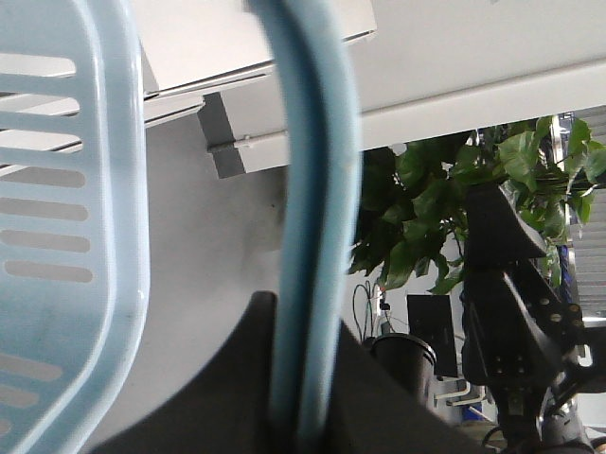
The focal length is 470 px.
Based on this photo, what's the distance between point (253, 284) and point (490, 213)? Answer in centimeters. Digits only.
157.4
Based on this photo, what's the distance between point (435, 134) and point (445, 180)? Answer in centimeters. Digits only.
30.7
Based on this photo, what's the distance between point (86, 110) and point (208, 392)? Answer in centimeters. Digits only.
18.9
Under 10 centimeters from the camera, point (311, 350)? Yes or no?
Yes
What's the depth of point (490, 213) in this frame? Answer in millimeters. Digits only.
327
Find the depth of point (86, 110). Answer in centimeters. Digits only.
22.3
